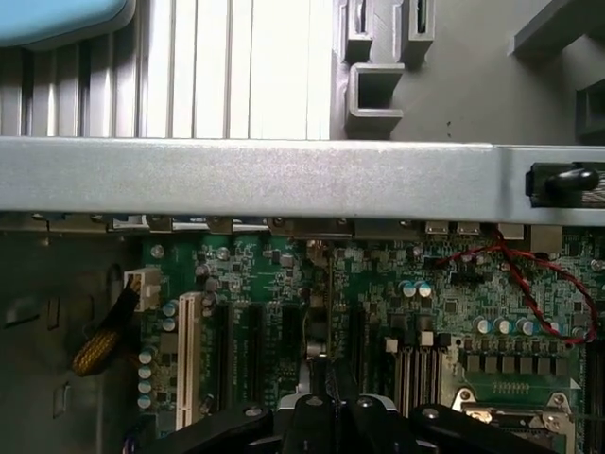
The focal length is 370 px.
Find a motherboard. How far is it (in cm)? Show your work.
Pixel: (429, 330)
Edge pixels: (141, 327), (584, 346)
Span in the image = sqrt((584 - 141)^2 + (346 - 327)^2) = 443 px
Real span: about 27.6 cm
Distance = focal length * real span / span in the image = 370 * 27.6 / 443 = 23.1 cm
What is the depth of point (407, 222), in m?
0.120
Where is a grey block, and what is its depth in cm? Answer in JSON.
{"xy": [372, 82], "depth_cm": 21.6}
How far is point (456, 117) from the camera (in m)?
0.240
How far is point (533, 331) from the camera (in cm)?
22.4
